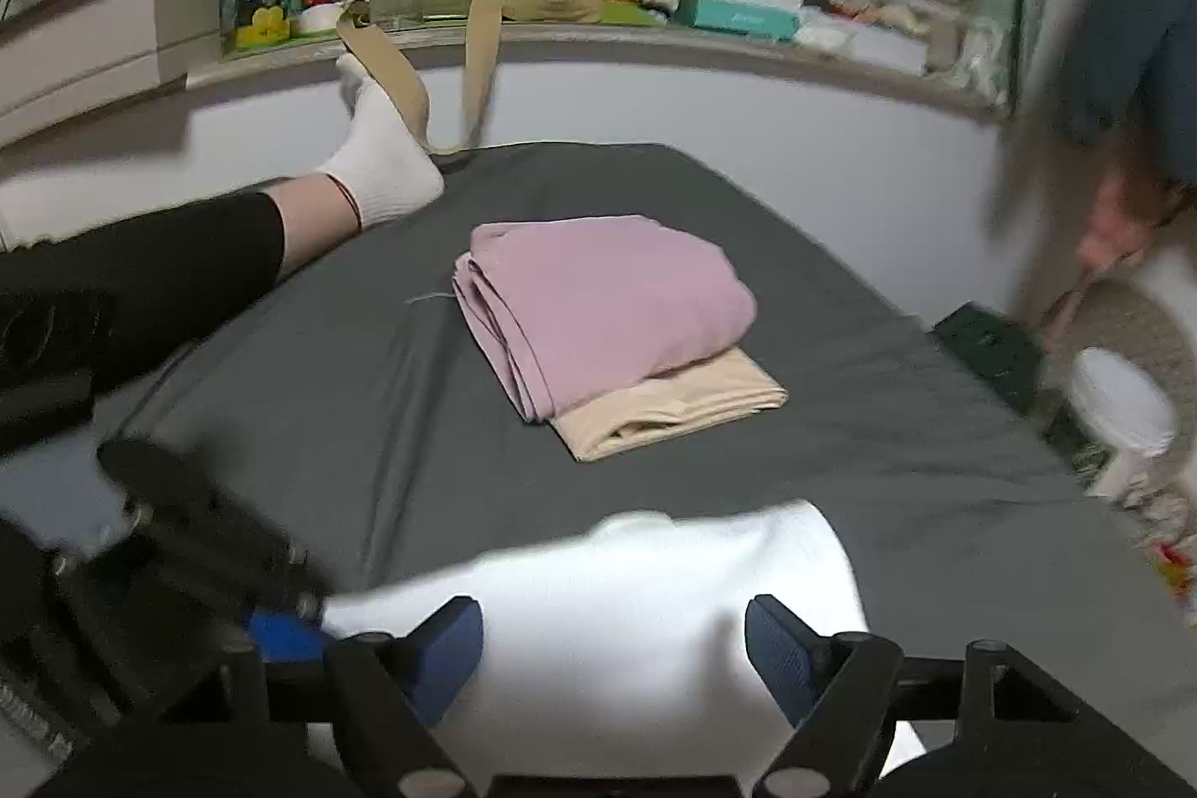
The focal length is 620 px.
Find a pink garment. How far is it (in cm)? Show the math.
Position in the image: (583, 309)
Edge pixels: (475, 338), (713, 245)
Span in the image = √((713 − 475)² + (338 − 245)²) = 256 px
Physical span ≈ 15.8 cm
Distance from the camera = focal length × physical span ÷ span in the image = 620 × 15.8 ÷ 256 = 38.3 cm
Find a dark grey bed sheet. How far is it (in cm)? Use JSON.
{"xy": [350, 407], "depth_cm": 32.5}
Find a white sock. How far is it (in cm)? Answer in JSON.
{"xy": [383, 170], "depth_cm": 48.7}
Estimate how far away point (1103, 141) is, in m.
0.664
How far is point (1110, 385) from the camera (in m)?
0.865
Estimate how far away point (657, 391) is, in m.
0.345
